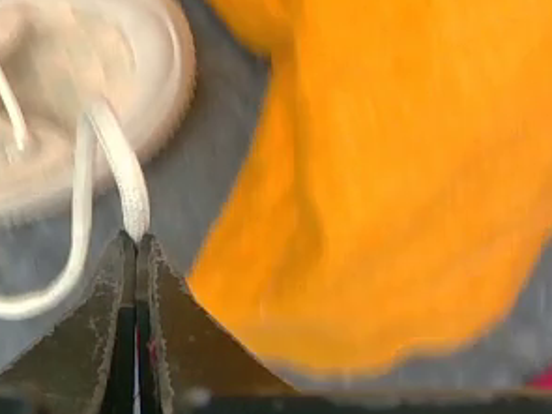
Range to the surface at (276, 369)?
a) 172.4 centimetres
b) 36.4 centimetres
c) 61.2 centimetres
d) 102.7 centimetres
Answer: b
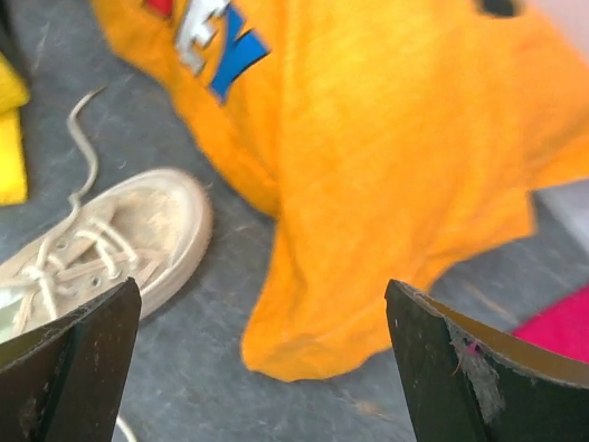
Range to the surface at (202, 157)?
a) 61.4 centimetres
b) 42.9 centimetres
Answer: b
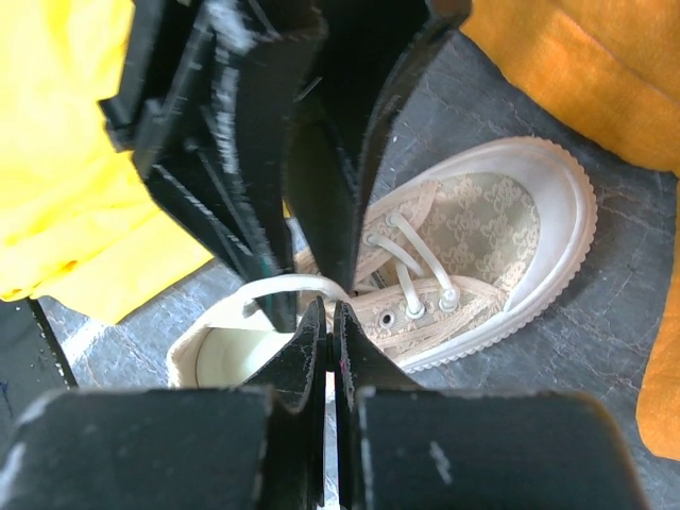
Range to the surface at (479, 122)?
a) 25.7 centimetres
b) 15.4 centimetres
c) 9.3 centimetres
d) 42.7 centimetres
Answer: a
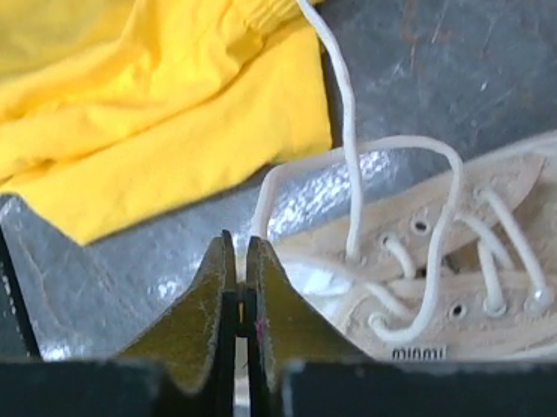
Range to the surface at (556, 230)?
a) 66.6 centimetres
b) 41.4 centimetres
c) 25.7 centimetres
Answer: c
